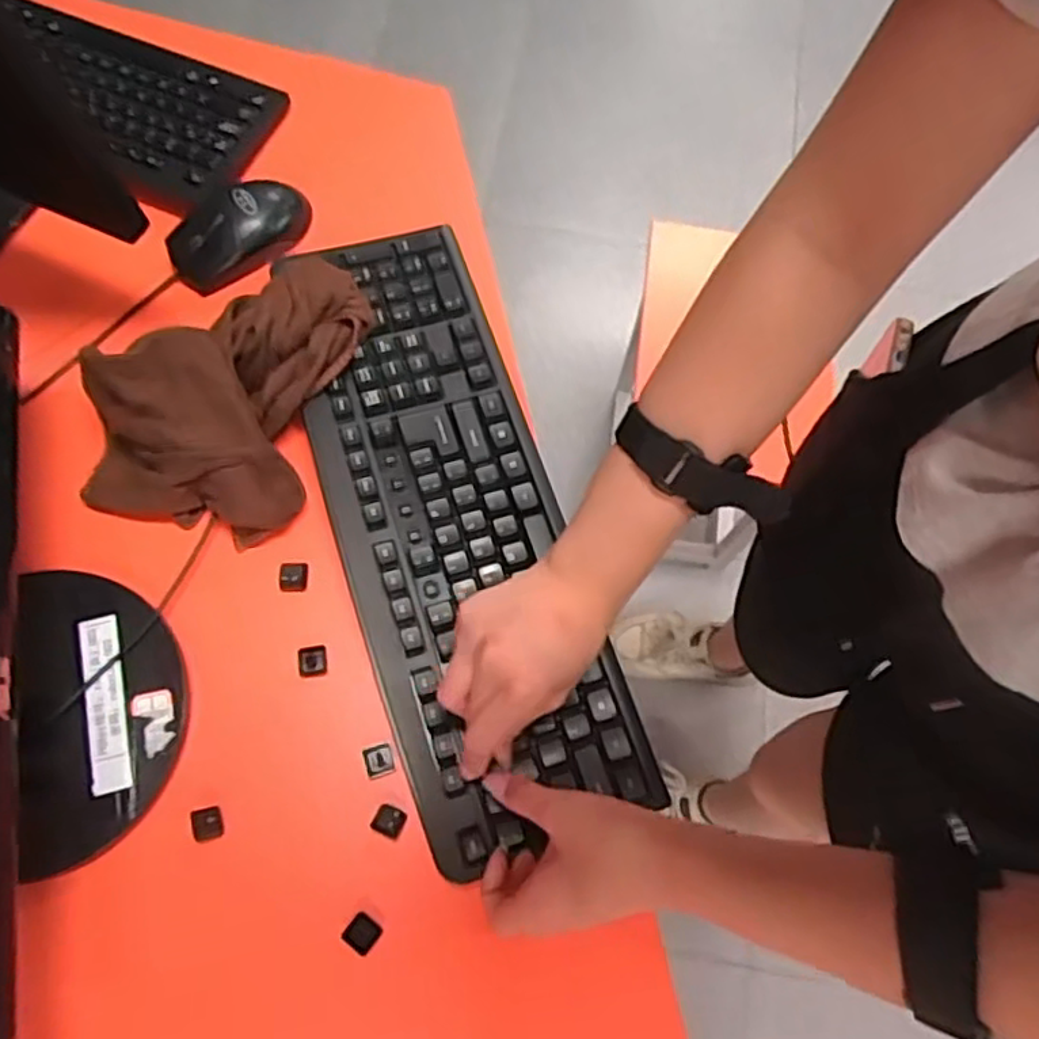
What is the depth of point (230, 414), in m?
0.465
